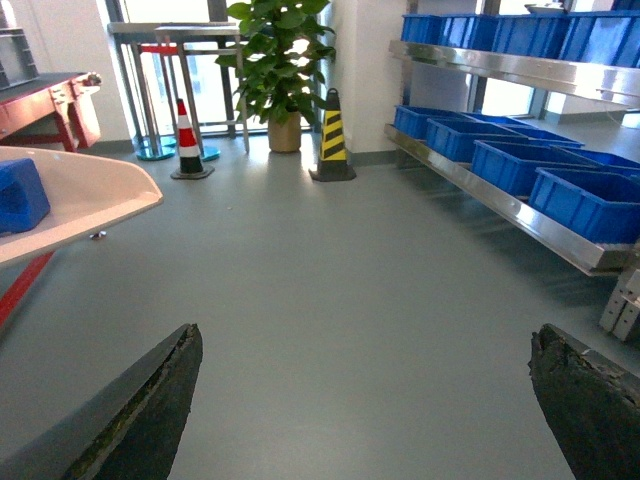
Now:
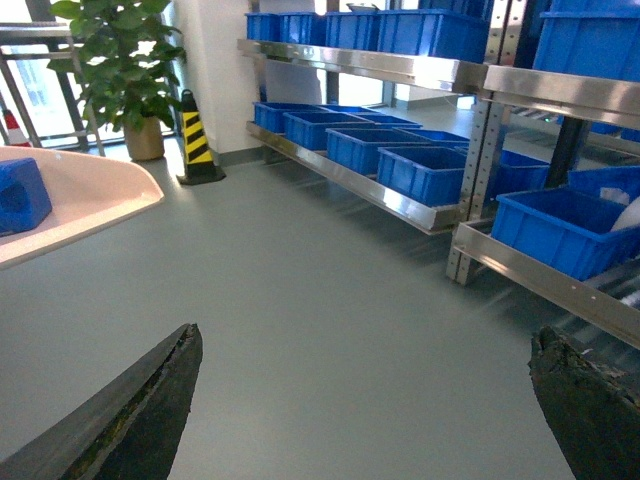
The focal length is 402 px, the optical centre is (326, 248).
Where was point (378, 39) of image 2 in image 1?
[562, 45]
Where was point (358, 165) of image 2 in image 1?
[507, 183]
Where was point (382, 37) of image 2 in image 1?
[568, 43]
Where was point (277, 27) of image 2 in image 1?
[437, 29]
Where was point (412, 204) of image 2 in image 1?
[571, 236]
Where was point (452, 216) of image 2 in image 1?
[623, 258]
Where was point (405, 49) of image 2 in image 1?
[598, 57]
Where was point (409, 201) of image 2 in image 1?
[567, 232]
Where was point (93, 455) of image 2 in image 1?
on the gripper
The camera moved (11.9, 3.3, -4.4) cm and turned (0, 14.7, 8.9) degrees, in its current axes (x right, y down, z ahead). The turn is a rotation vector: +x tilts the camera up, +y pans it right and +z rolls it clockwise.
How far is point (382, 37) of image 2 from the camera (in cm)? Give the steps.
Same point in image 1: (568, 43)
Lens distortion: small
Without the rotation = (568, 43) rotated by (0, -14.7, -8.9) degrees = (415, 39)
Disparity in x = 415 - 382 = 33 px
Pixels from centre = 415 - 326 = 89 px
Depth = (focal length × move right - pixels from centre × move ahead) / disparity = (402 × 11.9 - 89 × (-4.4)) / 33 = (4783.8 - (-391.6)) / 33 = 5175.4 / 33 = 156.8 cm
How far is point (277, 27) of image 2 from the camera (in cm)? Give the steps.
Same point in image 1: (437, 29)
Lens distortion: small
Without the rotation = (437, 29) rotated by (0, -14.7, -8.9) degrees = (298, 28)
Disparity in x = 298 - 277 = 21 px
Pixels from centre = 298 - 326 = -28 px
Depth = (focal length × move right - pixels from centre × move ahead) / disparity = (402 × 11.9 - (-28) × (-4.4)) / 21 = (4783.8 - 123.2) / 21 = 4660.6 / 21 = 221.9 cm
